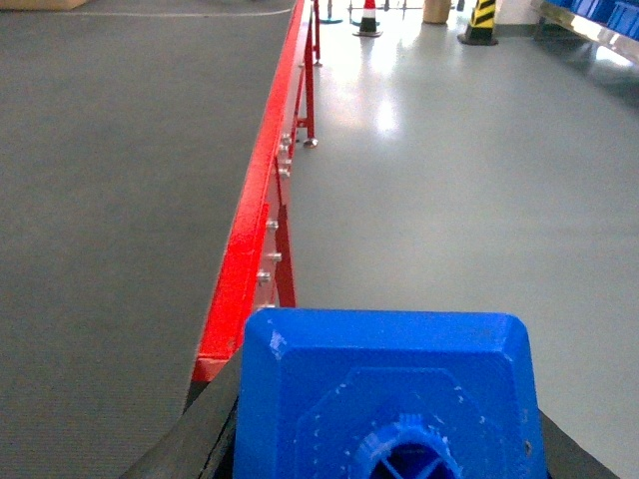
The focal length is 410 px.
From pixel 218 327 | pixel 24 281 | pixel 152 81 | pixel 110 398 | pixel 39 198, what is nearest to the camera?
pixel 110 398

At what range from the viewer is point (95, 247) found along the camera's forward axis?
1.471 feet

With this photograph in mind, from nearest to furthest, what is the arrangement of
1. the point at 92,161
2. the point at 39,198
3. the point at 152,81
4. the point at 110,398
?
the point at 110,398 → the point at 39,198 → the point at 92,161 → the point at 152,81

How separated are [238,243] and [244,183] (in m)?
0.13

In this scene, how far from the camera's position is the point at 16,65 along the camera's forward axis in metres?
0.92

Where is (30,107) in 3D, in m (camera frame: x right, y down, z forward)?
(-0.553, -0.266, 0.747)

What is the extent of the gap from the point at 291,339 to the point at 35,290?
1.455ft

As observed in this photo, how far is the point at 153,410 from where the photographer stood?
310mm

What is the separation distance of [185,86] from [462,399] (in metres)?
0.90

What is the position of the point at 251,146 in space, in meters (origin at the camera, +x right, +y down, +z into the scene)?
(-0.122, -0.163, 0.632)

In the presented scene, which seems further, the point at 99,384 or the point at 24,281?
the point at 24,281

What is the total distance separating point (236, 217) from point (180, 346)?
187 mm

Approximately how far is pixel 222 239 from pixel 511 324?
423mm

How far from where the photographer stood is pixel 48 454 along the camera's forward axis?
287 mm

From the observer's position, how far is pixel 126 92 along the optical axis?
0.80 m

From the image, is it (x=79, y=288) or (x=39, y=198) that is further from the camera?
(x=39, y=198)

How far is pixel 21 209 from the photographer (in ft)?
1.65

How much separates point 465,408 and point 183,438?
0.04 m

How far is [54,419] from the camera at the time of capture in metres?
0.30

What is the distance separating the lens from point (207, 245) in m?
0.45

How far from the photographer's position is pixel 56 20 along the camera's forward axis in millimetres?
1193

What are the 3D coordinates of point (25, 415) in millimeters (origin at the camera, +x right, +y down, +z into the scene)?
(-231, 126, 308)

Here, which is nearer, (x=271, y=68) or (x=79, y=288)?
(x=79, y=288)
